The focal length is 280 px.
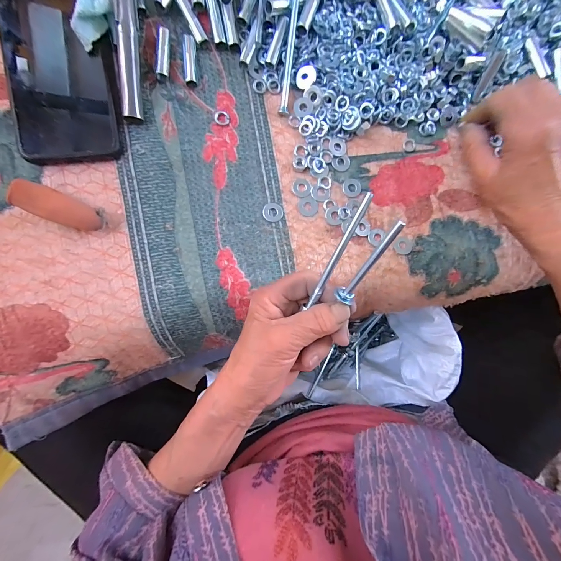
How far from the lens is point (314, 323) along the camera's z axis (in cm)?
20.5

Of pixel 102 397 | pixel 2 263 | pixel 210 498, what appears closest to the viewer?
pixel 210 498

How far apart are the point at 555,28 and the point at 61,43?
46.0cm

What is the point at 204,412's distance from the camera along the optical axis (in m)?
0.220

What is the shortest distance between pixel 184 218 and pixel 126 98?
0.109 metres

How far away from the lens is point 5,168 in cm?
23.6

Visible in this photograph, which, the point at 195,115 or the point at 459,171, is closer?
the point at 195,115

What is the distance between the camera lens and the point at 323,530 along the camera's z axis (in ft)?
0.618

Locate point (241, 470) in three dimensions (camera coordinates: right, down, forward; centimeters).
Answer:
(-3.4, 16.9, 24.8)

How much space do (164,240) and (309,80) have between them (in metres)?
0.205

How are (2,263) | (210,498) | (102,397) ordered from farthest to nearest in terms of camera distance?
(102,397) → (2,263) → (210,498)

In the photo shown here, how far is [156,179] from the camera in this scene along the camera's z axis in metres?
0.250

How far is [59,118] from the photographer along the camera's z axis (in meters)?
0.229

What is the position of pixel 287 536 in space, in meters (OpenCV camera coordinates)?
(0.005, 0.165, 0.180)

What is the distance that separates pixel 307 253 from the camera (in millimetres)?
266

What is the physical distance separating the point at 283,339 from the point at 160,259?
0.437ft

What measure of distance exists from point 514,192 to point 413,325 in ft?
0.700

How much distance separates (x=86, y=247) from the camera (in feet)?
0.784

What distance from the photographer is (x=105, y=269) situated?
0.241 metres

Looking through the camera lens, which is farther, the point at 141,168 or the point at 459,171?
the point at 459,171

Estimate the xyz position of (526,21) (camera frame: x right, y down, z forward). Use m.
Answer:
(0.243, -0.256, 0.276)

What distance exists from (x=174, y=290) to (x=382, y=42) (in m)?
0.300

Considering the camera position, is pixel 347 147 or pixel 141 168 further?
pixel 347 147
